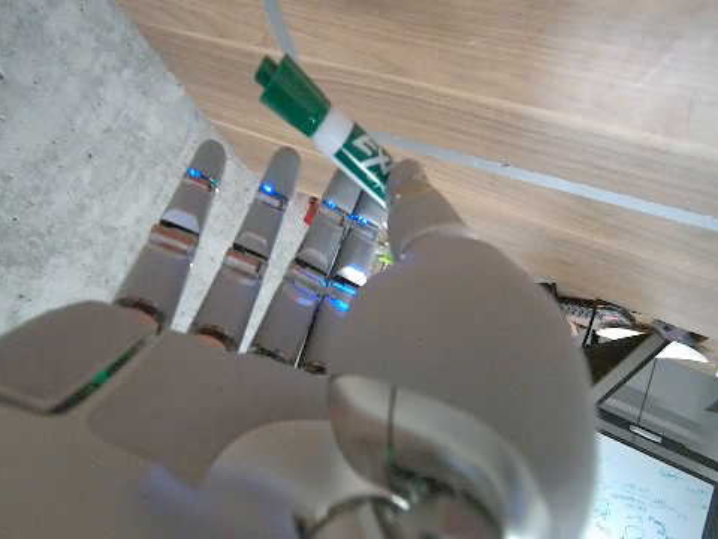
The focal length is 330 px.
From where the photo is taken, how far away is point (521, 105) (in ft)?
0.936

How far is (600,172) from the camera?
320 millimetres

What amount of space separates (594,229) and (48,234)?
637mm

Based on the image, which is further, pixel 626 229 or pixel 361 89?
pixel 626 229

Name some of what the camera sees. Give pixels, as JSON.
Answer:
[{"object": "green-capped marker", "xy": [319, 123]}]

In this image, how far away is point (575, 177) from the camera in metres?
0.338

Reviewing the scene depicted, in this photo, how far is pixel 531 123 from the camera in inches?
11.74

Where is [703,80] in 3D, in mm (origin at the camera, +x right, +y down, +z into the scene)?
(202, -103, 222)

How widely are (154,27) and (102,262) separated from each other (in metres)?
0.294

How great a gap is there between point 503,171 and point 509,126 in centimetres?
6.5

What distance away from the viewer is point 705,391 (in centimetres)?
209.6

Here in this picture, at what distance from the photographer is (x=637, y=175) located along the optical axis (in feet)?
1.011

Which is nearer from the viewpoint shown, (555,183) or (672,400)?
(555,183)

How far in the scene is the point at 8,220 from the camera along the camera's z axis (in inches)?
12.66

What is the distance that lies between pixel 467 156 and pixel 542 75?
11.6 cm

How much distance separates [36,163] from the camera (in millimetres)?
332

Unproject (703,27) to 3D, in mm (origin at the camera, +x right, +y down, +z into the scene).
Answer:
(180, -118, 199)
